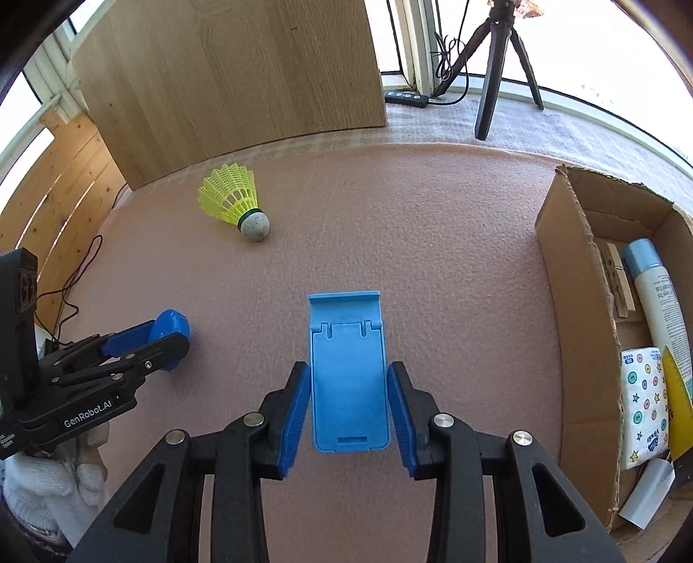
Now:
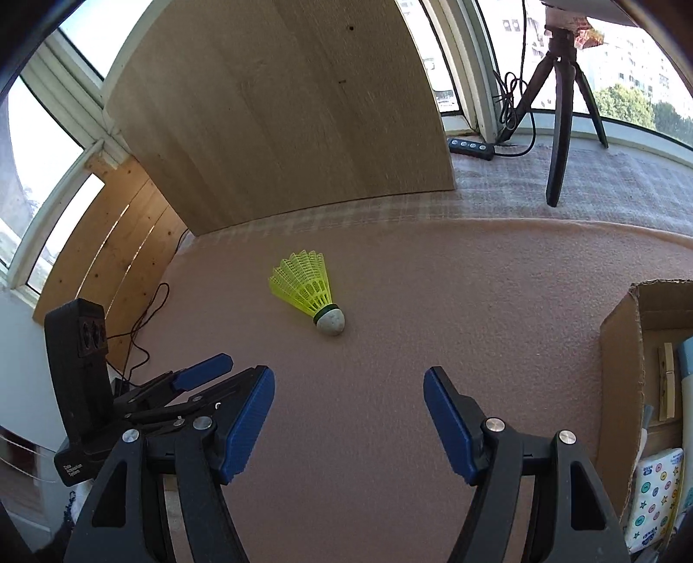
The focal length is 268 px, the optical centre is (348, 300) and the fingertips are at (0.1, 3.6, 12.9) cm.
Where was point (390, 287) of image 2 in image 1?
[317, 196]
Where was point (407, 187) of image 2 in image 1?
[340, 123]
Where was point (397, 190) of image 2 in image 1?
[331, 127]
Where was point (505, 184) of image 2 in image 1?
[435, 123]
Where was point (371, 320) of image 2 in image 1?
[297, 224]
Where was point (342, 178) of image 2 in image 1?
[280, 117]
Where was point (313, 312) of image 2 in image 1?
[238, 217]
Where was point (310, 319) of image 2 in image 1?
[235, 228]
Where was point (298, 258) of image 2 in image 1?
[229, 169]
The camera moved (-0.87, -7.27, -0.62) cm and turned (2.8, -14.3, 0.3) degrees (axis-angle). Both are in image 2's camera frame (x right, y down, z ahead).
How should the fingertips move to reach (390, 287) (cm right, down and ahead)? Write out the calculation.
Match in image 1: (317, 196)
Lens distortion: too large to triangulate
Depth by eye ≈ 24.6 cm
Right of the camera = (x - centre x) · depth / focal length = (390 - 348) · 24.6 / 268 = 3.9 cm
Down from the camera = (y - centre y) · depth / focal length = (287 - 300) · 24.6 / 268 = -1.2 cm
From the fingertips = (right, down, depth) - fingertips = (3.9, -1.2, 24.6) - (0.1, 3.6, 12.9) = (3.8, -4.8, 11.7) cm
Is that point where the fingertips would close? no
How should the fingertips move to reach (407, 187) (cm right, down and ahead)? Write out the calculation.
Match in image 1: (340, 123)
Lens distortion: too large to triangulate
Depth by eye ≈ 29.0 cm
Right of the camera ≈ 7.0 cm
Down from the camera ≈ -13.3 cm
From the fingertips = (right, down, depth) - fingertips = (7.0, -13.3, 29.0) - (0.1, 3.6, 12.9) = (6.9, -16.9, 16.1) cm
Is that point where the fingertips would close? no
